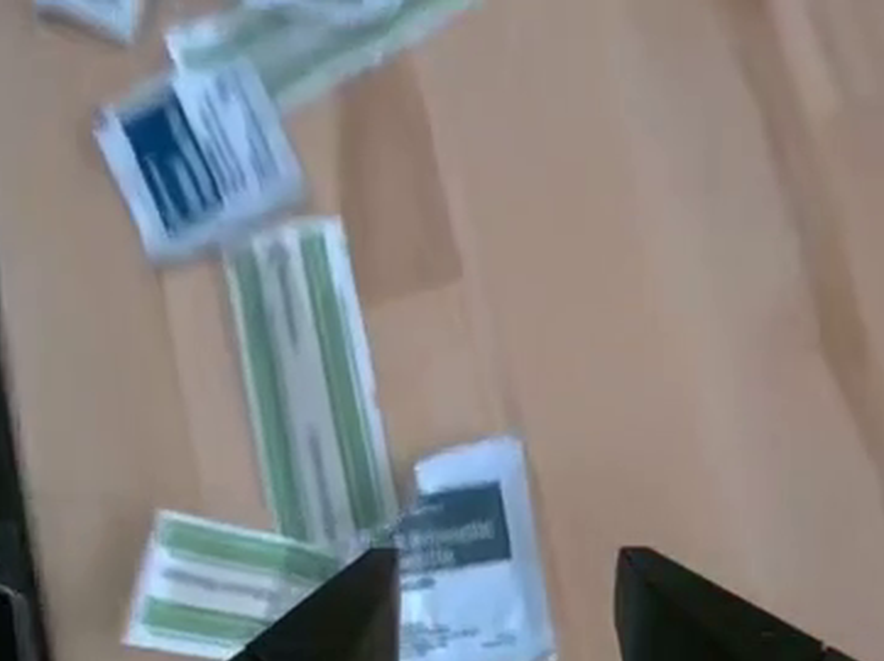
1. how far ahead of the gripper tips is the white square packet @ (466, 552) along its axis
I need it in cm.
8.3
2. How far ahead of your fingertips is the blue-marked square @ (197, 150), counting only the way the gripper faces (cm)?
14.2
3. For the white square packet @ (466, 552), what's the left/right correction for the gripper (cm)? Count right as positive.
-0.5
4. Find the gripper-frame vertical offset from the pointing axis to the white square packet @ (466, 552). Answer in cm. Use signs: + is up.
-4.2
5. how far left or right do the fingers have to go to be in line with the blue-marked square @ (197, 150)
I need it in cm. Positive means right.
-8.0
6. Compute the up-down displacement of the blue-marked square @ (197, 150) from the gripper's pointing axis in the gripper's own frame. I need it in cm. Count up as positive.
5.4
